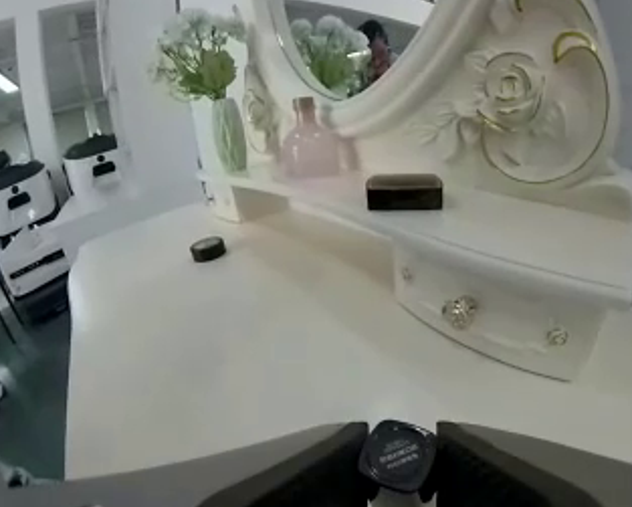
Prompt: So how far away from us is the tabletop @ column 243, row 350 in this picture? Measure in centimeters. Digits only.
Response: 26.7

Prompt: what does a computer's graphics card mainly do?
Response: it handles the work of drawing images and video for the screen.

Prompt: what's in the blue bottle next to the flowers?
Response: the bottle beside the flowers is pink, not blue, and i can't tell if anything is in it.

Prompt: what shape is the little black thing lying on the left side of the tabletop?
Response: it's round and flat, like a short disc.

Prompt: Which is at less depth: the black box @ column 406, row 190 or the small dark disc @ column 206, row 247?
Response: black box

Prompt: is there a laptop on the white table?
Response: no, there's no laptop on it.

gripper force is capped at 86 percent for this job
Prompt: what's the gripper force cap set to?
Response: 86 percent

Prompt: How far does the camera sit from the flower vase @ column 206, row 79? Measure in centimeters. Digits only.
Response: 50.1

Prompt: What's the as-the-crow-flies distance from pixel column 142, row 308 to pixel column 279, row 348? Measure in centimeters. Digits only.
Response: 20.5

